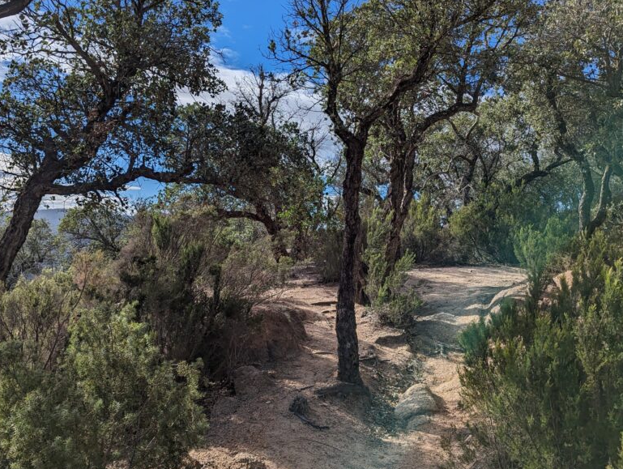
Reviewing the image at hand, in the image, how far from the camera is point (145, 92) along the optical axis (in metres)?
8.01

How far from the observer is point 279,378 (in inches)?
277

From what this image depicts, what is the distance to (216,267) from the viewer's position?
22.6 ft

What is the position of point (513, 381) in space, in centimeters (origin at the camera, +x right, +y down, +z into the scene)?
(156, 113, 398)

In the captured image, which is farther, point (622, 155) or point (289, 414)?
point (622, 155)

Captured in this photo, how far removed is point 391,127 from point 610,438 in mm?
8076

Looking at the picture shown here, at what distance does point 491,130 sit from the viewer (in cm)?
2003

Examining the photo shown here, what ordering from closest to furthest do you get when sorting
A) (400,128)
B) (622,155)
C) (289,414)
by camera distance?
(289,414), (400,128), (622,155)

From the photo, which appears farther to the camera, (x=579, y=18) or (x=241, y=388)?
(x=579, y=18)

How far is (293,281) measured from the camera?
1411 cm

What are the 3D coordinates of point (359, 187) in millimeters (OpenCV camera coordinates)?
(687, -693, 7179)

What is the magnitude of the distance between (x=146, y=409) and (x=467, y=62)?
8481 millimetres

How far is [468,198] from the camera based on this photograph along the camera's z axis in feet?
71.9

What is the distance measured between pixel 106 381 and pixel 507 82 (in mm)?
9691

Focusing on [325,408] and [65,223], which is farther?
[65,223]

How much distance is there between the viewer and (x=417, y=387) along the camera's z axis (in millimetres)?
6695

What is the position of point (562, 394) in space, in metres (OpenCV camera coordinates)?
(1.86, 1.18, 3.82)

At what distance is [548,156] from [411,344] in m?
17.1

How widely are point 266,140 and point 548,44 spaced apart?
8.39m

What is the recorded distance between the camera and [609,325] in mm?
3921

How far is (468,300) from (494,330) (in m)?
4.89

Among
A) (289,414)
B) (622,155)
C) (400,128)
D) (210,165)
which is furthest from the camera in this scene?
(622,155)

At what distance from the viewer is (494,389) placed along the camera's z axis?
14.3 ft
